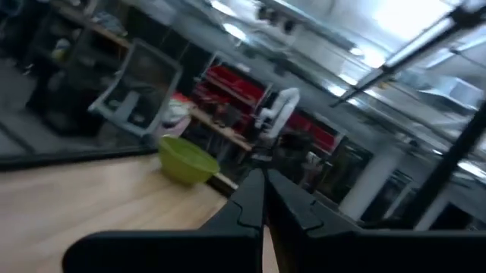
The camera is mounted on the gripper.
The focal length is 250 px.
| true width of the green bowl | 0.159 m |
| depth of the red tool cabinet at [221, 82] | 3.897 m |
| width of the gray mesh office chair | 0.459 m |
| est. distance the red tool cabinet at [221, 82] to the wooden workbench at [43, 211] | 3.695 m |
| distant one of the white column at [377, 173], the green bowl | The white column |
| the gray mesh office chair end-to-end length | 0.671 m |
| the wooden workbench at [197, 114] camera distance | 2.757 m |
